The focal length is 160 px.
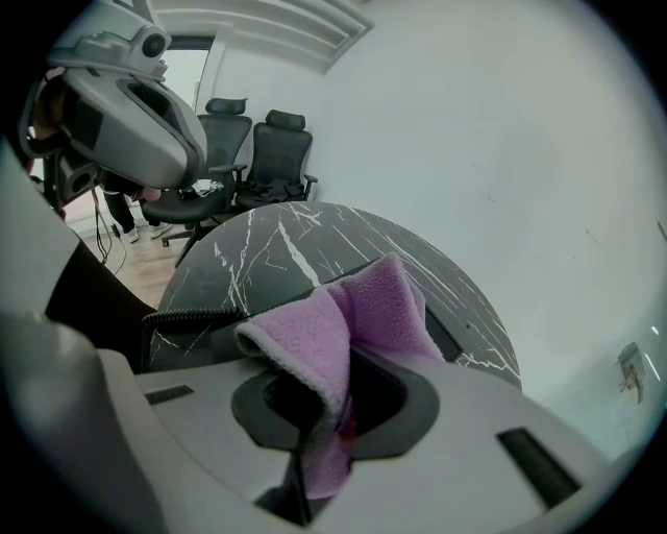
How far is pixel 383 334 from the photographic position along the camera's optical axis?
10.1cm

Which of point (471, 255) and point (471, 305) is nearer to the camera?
point (471, 305)

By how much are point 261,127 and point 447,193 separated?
4.745 feet

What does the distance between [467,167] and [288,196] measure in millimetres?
1113

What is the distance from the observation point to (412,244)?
1.655 feet

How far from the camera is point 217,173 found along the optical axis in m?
0.623

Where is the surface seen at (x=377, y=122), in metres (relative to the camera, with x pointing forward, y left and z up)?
(0.696, -0.228, 0.813)

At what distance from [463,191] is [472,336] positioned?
0.526 m

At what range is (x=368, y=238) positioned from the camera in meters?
0.425

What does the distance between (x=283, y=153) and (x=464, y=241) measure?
1419mm

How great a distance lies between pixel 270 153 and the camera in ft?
3.589

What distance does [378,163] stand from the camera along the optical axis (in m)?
0.754

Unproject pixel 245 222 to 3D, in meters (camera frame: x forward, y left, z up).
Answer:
(0.300, 0.195, 0.092)

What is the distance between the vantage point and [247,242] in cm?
26.0

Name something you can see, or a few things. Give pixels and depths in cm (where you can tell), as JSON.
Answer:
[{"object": "coiled cord", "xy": [177, 313]}, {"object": "black desk phone", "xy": [230, 342], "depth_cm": 11.3}, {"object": "purple cloth", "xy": [354, 313], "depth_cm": 11.4}]

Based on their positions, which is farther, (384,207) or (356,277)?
(384,207)

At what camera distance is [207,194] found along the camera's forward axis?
32.13 inches

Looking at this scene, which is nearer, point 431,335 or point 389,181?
point 431,335
